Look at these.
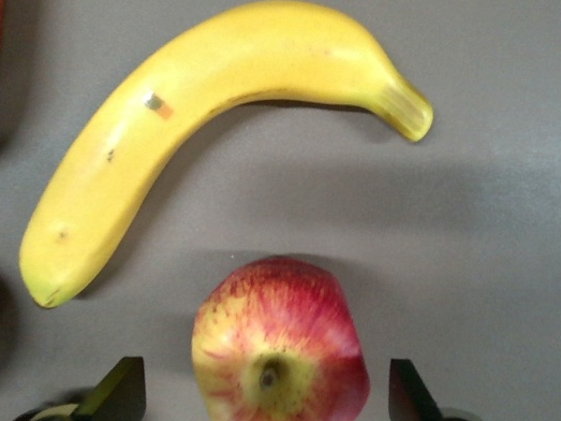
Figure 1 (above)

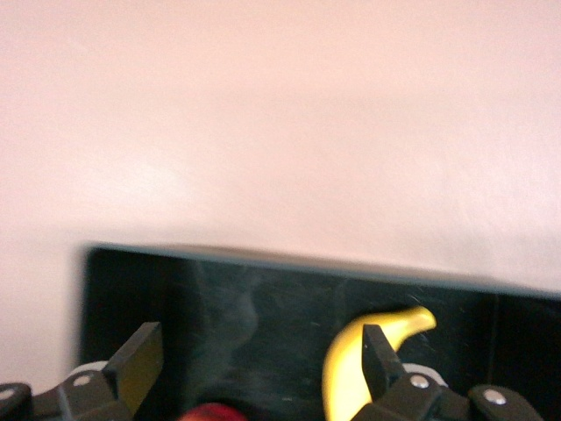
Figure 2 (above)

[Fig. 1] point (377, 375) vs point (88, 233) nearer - Point (88, 233).
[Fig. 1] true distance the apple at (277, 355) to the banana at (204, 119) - 9.5 centimetres.
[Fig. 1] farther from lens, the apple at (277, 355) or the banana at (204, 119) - The banana.
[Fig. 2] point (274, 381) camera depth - 29.6 centimetres.
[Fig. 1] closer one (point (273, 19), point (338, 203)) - Point (273, 19).
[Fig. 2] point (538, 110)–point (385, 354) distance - 25.9 centimetres.
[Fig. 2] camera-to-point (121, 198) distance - 31.8 centimetres.
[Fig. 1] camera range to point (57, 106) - 19.9 centimetres.
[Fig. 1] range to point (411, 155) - 19.4 centimetres.
